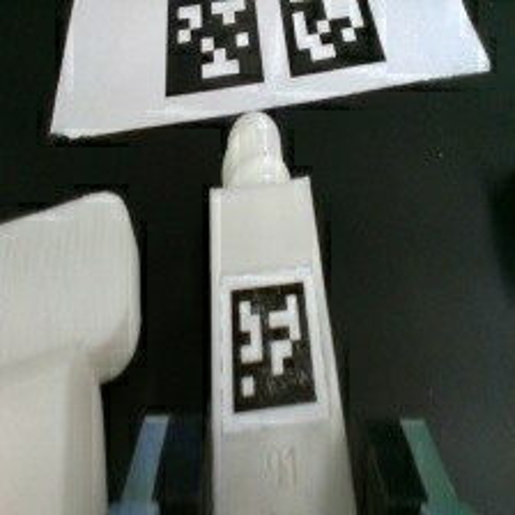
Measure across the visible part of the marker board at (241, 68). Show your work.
Physical size ≈ 21.2 cm
Edge pixels: (63, 68), (486, 68)
Size in the image = 486 - 63 = 423 px
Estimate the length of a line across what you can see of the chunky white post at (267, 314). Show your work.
Physical size ≈ 2.7 cm
Edge pixels: (213, 316), (328, 313)
Size in the image = sqrt((328 - 213)^2 + (316 - 313)^2) = 115 px
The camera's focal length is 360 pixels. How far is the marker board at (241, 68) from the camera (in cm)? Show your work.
Distance = focal length * physical size / size in the image = 360 * 21.2 / 423 = 18.0 cm
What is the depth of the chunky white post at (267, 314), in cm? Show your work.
Distance = focal length * physical size / size in the image = 360 * 2.7 / 115 = 8.5 cm
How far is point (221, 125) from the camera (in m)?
0.169
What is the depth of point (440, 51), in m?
0.184
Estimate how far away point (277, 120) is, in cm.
16.9
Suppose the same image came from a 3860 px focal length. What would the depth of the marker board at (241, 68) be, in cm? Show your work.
Distance = focal length * physical size / size in the image = 3860 * 21.2 / 423 = 193.5 cm
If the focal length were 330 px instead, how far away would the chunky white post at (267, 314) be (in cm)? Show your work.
Distance = focal length * physical size / size in the image = 330 * 2.7 / 115 = 7.7 cm
